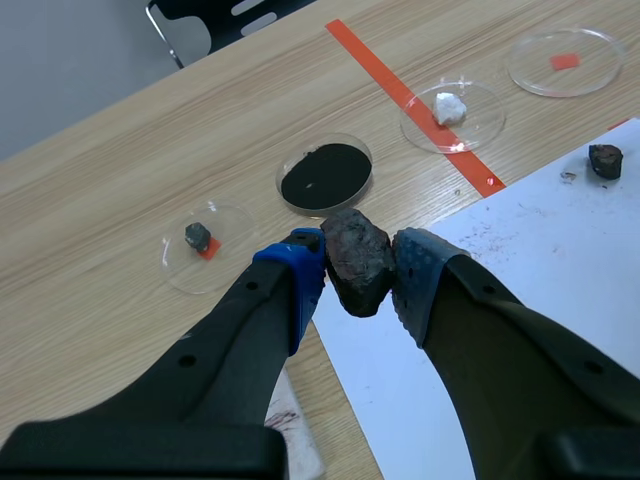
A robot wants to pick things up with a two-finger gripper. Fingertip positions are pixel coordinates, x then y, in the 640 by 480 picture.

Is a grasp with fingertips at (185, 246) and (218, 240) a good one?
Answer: Yes

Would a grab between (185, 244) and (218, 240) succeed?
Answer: Yes

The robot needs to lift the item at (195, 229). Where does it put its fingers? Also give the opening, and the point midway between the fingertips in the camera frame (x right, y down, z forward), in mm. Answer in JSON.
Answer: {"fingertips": [[185, 257], [220, 226]], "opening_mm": 41, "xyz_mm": [-107, -5, 349]}

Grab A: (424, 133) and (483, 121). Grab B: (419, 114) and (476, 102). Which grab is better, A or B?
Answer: B

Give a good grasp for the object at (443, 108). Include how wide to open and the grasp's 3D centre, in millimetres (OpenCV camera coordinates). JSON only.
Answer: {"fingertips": [[424, 120], [471, 104]], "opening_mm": 45, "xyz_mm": [114, -124, 359]}

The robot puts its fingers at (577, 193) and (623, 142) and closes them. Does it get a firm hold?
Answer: Yes

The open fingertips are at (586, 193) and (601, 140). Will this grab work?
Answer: Yes

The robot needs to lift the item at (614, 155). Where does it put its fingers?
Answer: [[596, 194], [602, 141]]

